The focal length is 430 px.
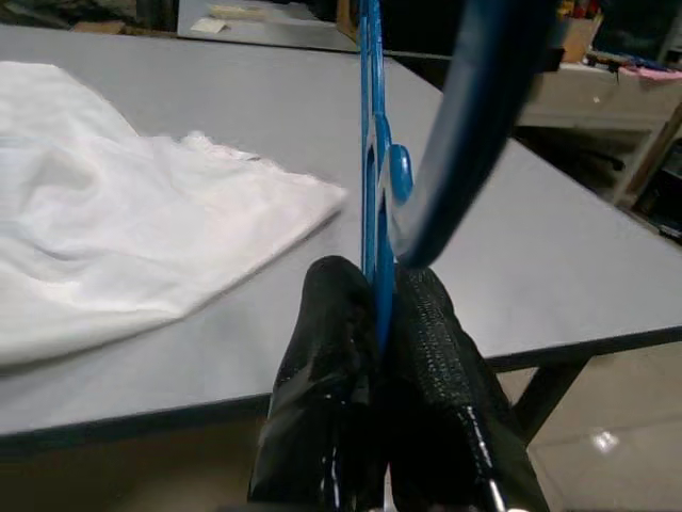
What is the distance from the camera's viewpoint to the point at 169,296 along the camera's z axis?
0.748 ft

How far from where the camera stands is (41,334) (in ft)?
0.630

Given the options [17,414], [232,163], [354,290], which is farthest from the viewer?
[232,163]

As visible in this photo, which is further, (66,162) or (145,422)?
(66,162)

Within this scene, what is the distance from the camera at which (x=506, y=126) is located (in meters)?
0.051

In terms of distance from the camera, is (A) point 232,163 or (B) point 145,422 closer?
(B) point 145,422

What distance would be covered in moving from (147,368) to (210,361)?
0.029m

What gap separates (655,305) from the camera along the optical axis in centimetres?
29.8

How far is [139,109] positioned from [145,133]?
64mm

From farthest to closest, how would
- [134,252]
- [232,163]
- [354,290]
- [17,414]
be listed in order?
1. [232,163]
2. [134,252]
3. [17,414]
4. [354,290]

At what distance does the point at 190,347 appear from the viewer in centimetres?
21.7

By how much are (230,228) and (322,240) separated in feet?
0.214

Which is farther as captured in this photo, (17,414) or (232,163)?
(232,163)

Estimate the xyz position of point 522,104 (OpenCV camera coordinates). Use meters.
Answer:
(0.022, -0.018, 0.051)

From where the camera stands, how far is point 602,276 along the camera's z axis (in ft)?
1.040

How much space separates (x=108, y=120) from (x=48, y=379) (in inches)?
8.41

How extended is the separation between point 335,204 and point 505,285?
0.133 meters

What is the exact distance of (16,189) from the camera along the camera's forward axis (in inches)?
9.34

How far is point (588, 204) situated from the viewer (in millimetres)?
406

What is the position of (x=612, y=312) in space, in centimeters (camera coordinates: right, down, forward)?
(18.0, 4.0, 28.6)

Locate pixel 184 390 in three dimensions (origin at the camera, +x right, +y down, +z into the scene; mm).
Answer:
(-71, 64, 197)

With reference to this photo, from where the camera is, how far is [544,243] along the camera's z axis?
33.9 cm

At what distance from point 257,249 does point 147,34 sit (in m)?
0.769
